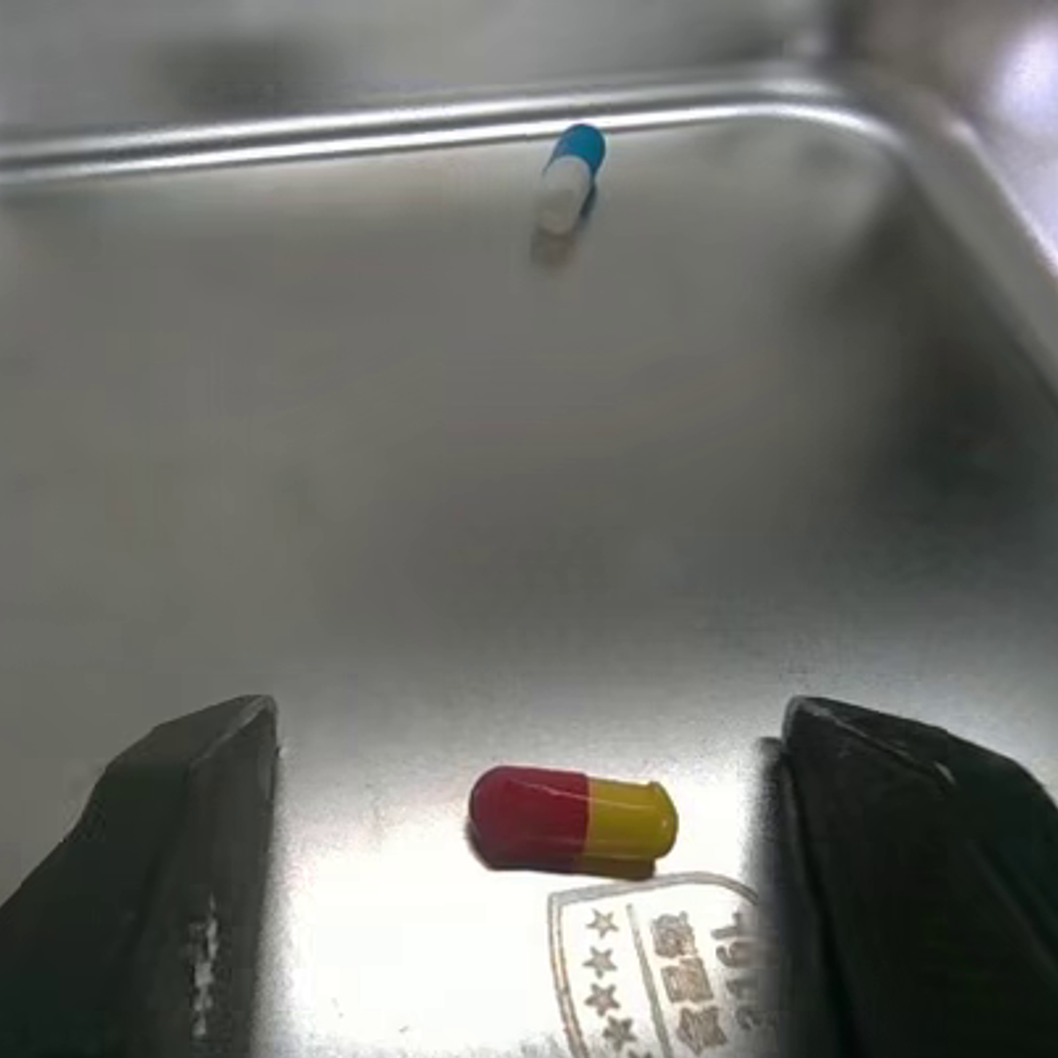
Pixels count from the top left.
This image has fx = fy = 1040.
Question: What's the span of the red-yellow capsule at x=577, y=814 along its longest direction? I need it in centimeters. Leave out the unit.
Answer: 1.9

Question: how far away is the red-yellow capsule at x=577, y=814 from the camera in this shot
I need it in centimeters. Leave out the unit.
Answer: 9.7

